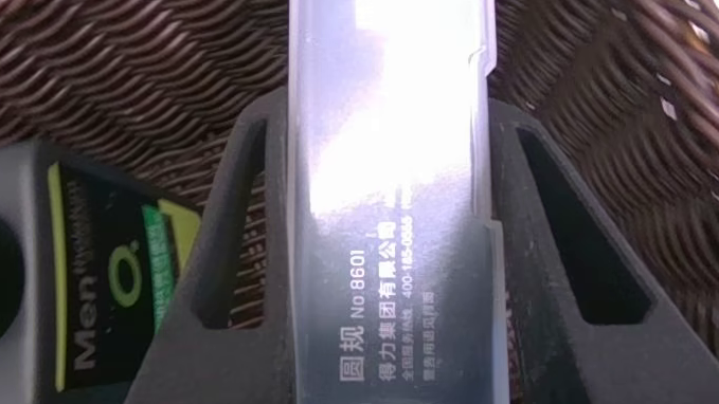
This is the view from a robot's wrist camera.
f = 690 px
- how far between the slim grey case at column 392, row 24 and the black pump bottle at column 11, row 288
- about 98 millimeters
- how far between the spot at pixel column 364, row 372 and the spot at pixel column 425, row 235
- about 31 millimeters
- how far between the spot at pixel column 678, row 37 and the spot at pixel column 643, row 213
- about 53 millimeters
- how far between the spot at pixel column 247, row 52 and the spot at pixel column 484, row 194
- about 115 millimeters
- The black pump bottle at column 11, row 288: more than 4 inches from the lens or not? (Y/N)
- Y
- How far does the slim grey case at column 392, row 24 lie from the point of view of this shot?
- about 150 millimeters
